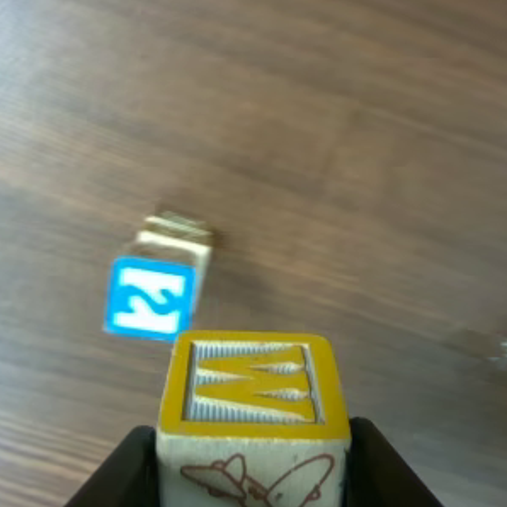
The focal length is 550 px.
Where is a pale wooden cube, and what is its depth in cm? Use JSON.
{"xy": [252, 436], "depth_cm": 8.4}
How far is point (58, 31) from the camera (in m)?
0.264
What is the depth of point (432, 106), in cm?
28.5
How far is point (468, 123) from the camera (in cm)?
28.8
